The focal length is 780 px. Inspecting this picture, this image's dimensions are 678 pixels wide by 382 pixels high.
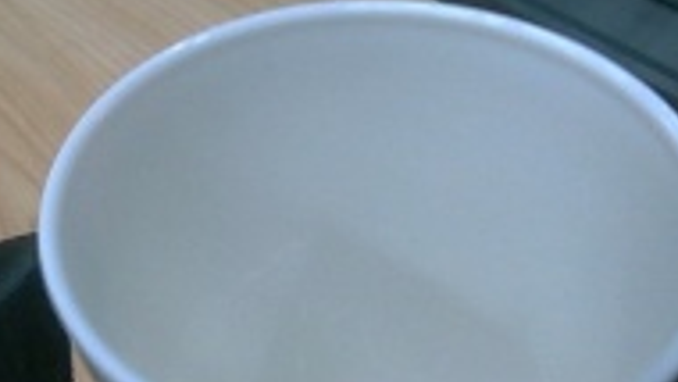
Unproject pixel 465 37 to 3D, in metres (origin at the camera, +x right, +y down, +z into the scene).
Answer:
(0.015, -0.019, 0.097)

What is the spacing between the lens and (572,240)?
0.330 ft

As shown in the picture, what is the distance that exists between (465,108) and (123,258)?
4.7cm

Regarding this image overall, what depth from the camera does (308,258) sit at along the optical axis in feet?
0.40

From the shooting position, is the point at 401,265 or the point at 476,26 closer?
the point at 476,26

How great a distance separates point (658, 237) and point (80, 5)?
27.9cm

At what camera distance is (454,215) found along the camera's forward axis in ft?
0.38

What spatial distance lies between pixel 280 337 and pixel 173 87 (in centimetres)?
5.5

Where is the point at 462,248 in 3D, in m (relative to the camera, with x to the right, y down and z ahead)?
(0.018, 0.009, 0.118)

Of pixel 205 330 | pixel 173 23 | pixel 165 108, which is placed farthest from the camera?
pixel 173 23

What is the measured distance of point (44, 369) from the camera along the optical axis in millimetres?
82

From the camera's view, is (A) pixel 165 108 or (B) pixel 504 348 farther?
(B) pixel 504 348

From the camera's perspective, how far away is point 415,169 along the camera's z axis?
0.11 metres

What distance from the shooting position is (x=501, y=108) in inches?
3.93

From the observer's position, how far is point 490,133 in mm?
102

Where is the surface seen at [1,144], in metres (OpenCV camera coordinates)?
(-0.111, -0.015, 0.249)

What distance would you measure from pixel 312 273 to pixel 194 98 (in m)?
0.04

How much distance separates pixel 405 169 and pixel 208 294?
0.03 metres

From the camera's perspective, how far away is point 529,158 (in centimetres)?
10.1

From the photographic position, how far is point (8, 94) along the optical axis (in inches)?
10.64

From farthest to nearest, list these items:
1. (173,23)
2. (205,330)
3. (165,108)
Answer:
(173,23), (205,330), (165,108)

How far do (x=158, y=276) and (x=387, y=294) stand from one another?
0.05 metres

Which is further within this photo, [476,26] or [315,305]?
[315,305]
